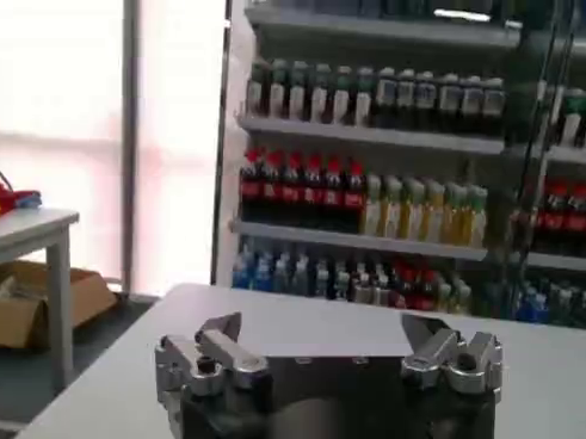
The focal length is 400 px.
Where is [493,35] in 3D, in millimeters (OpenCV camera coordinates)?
(654, -601, 1267)

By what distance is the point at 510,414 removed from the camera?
15.24 inches

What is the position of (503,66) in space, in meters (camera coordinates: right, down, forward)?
(0.739, -0.539, 1.366)

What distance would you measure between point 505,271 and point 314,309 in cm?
90.5

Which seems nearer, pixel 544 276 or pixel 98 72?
pixel 544 276

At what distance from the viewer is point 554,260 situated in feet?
4.228

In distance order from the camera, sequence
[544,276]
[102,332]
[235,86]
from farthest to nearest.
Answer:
[102,332], [544,276], [235,86]

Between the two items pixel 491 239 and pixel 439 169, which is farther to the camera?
pixel 439 169

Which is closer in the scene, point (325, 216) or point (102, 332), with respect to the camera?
point (325, 216)

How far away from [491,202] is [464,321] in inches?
34.40

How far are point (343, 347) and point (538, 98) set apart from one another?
3.377 ft

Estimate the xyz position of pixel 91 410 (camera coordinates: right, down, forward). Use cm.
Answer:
(-17.6, 16.8, 34.3)

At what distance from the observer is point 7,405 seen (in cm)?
144.4

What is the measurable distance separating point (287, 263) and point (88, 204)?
127.2 cm

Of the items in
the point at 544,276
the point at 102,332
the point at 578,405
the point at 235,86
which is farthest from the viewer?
the point at 102,332

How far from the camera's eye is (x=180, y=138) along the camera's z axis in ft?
6.463

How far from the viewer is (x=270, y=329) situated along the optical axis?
0.517 m

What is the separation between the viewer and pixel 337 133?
1307 millimetres

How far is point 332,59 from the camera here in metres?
1.582

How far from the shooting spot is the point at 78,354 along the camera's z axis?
5.750 feet

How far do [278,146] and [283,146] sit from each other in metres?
0.020

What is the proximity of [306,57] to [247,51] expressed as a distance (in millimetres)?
323

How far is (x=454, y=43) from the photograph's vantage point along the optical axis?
1.323 meters
